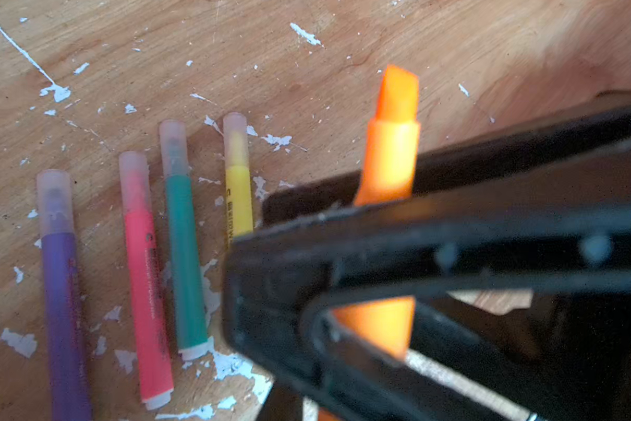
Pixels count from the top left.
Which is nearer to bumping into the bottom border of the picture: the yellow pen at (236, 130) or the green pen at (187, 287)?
The green pen
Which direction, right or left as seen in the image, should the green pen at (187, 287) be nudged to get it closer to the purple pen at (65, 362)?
Left
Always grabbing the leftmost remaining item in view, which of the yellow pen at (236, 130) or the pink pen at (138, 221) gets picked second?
The yellow pen
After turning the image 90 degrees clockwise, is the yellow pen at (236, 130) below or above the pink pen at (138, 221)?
Below
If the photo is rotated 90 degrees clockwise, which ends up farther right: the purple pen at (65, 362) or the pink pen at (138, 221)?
The pink pen
